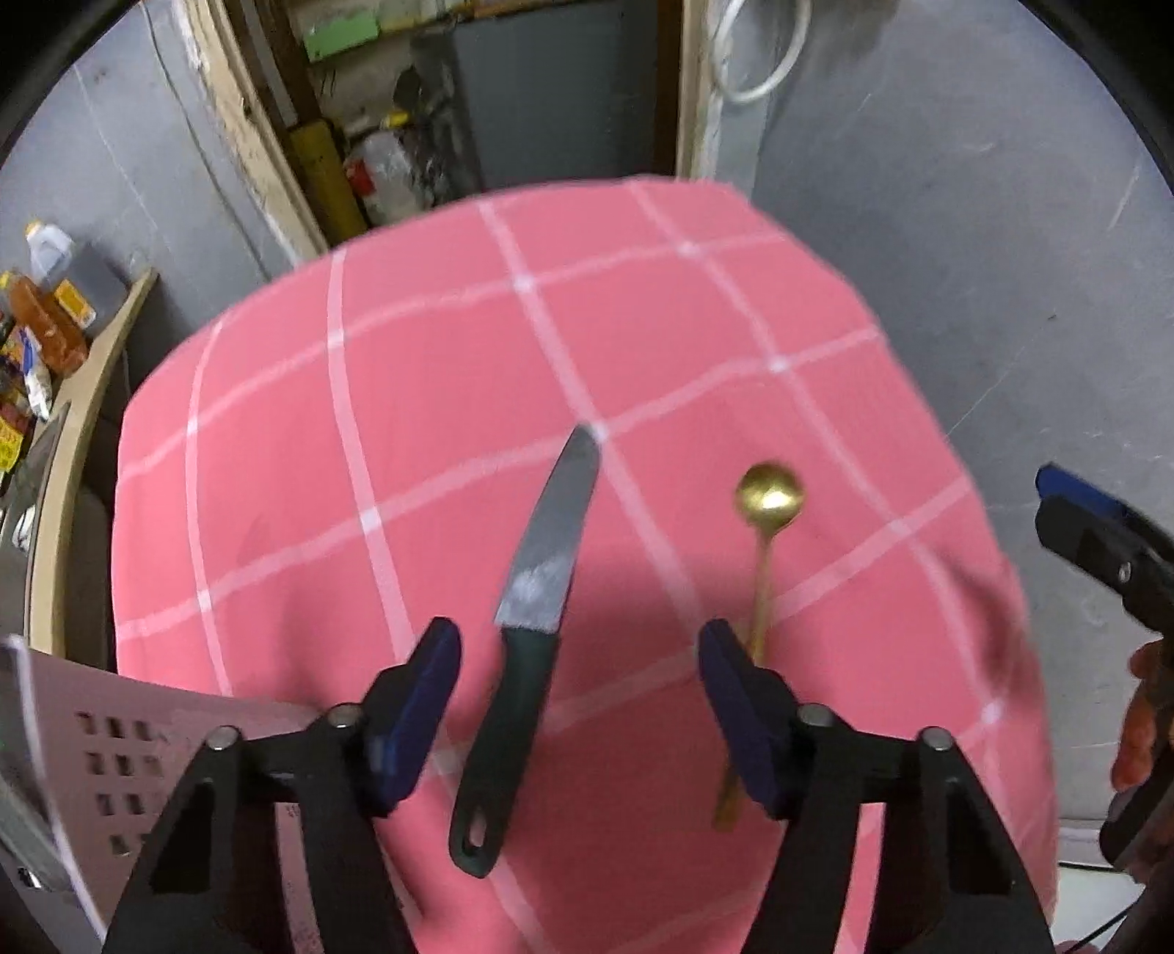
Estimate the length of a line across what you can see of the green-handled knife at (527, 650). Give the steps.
Actual size ≈ 2.0 cm
Edge pixels: (503, 645), (556, 657)
Size in pixels = √((556 - 503)² + (657 - 645)²) = 54 px
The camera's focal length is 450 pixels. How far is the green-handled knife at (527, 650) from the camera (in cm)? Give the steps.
Distance = focal length · actual size / size in pixels = 450 · 2.0 / 54 = 16.7 cm
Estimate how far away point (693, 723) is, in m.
0.151
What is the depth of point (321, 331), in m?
0.208
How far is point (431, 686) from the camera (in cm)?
9.1
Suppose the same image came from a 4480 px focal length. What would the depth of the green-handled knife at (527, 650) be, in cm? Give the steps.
Distance = focal length · actual size / size in pixels = 4480 · 2.0 / 54 = 165.9 cm
